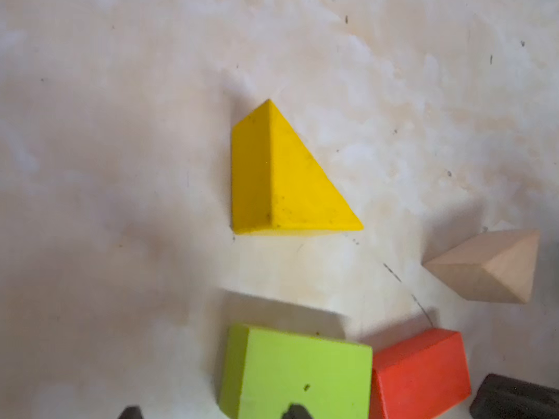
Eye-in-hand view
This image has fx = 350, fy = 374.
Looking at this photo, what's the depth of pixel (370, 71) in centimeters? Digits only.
19.9

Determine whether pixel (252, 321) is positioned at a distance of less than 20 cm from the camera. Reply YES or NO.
YES

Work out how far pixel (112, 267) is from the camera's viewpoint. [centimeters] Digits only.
11.0

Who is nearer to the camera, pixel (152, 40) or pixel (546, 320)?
pixel (152, 40)

